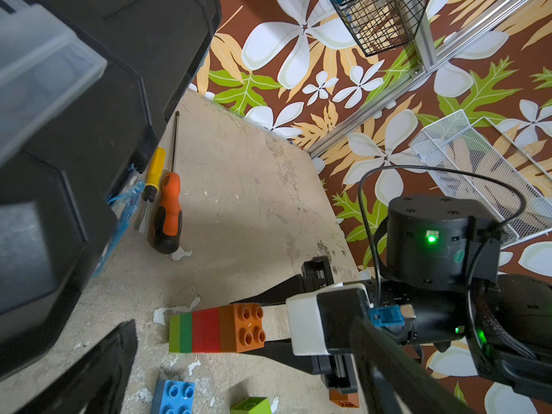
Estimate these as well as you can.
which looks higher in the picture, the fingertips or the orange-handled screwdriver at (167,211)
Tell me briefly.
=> In the picture, the orange-handled screwdriver at (167,211) appears higher than the fingertips.
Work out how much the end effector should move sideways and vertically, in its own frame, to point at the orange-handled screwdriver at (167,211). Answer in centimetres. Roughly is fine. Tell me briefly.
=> Shift 9 cm to the left and 5 cm down.
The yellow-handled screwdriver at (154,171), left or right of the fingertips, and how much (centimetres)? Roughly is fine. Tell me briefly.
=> 12 cm to the left.
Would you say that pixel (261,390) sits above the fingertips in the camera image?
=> No.
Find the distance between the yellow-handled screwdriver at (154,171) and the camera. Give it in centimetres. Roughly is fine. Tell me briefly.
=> Roughly 31 cm.
